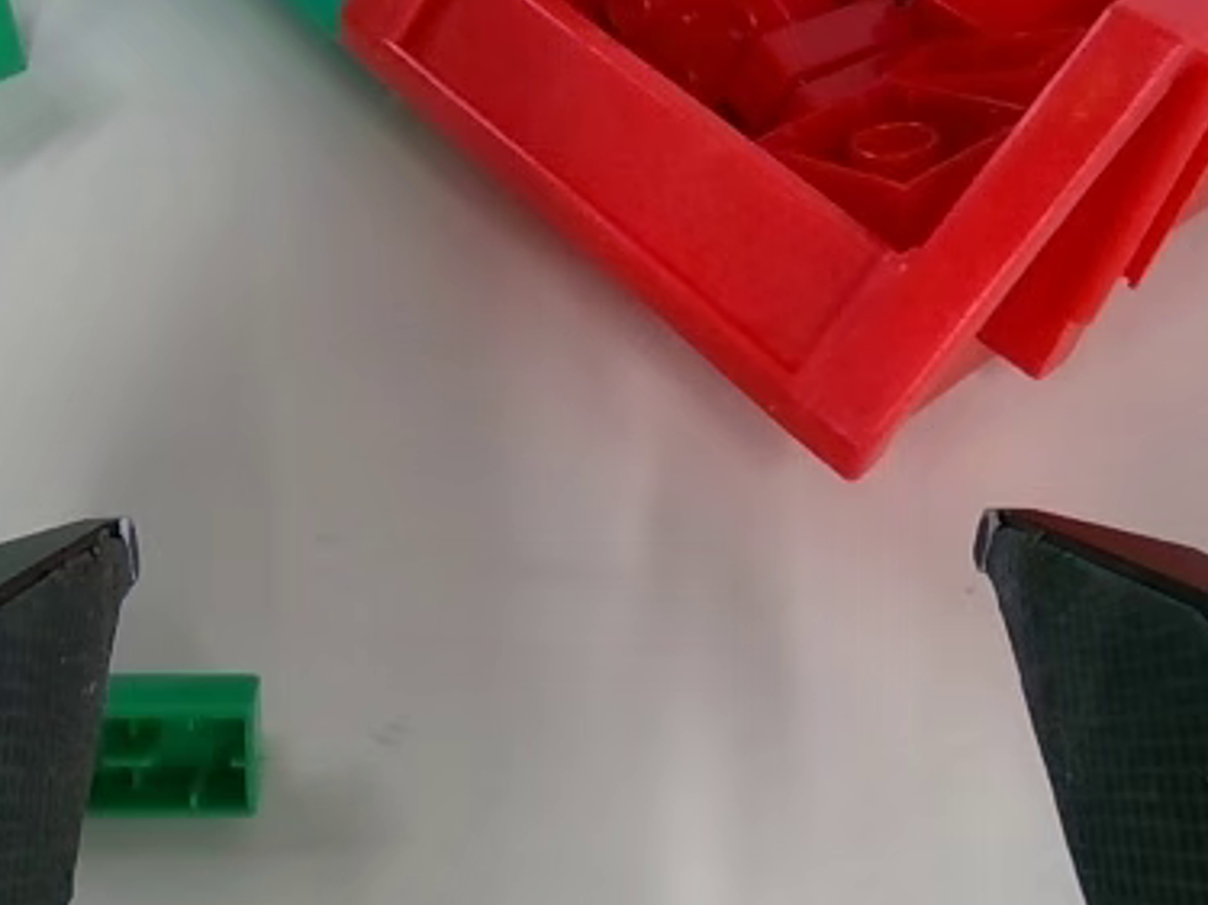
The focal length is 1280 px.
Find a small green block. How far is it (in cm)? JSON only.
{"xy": [175, 742], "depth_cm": 16.2}
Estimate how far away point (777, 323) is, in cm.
19.1
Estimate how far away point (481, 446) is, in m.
0.216
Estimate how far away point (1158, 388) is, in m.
0.233
